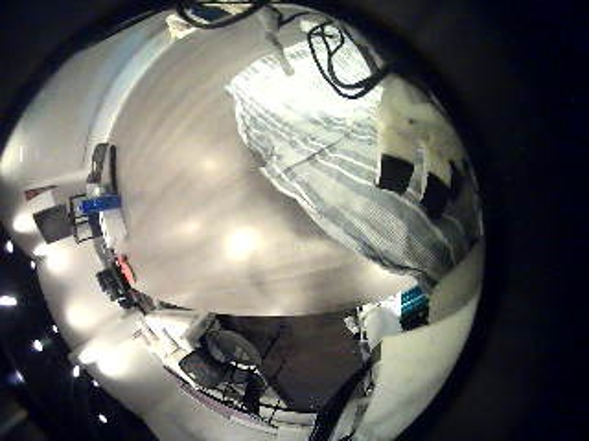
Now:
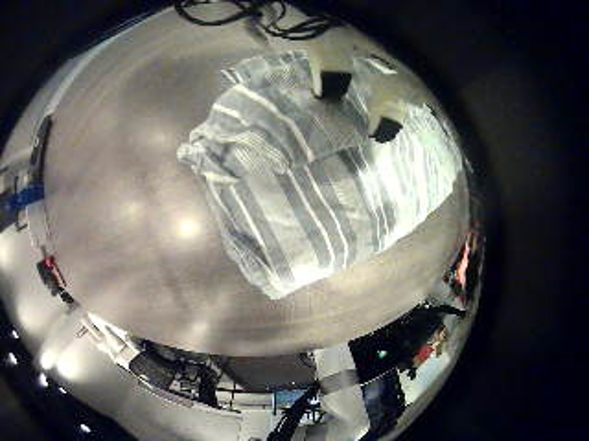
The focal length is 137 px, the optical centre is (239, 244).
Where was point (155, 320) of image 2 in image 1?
[229, 282]
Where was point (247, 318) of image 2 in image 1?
[303, 262]
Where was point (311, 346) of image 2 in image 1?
[360, 297]
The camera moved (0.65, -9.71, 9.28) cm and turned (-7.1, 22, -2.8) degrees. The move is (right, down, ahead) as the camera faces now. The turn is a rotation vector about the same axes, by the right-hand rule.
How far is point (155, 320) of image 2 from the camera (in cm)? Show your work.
Match in image 1: (229, 282)
Lens distortion: too large to triangulate
Depth by eye ≈ 22.0 cm
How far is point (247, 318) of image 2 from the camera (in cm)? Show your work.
Match in image 1: (303, 262)
Lens distortion: too large to triangulate
Depth by eye ≈ 17.3 cm
